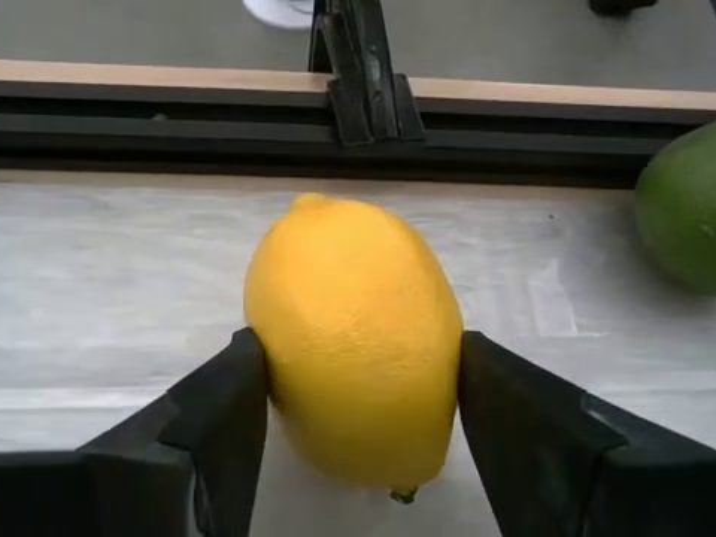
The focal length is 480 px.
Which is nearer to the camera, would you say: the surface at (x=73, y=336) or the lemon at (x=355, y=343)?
the lemon at (x=355, y=343)
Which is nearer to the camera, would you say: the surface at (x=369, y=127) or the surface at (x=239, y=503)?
the surface at (x=239, y=503)
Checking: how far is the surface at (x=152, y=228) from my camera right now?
14.2 centimetres
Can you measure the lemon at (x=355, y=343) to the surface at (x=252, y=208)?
7.4 centimetres
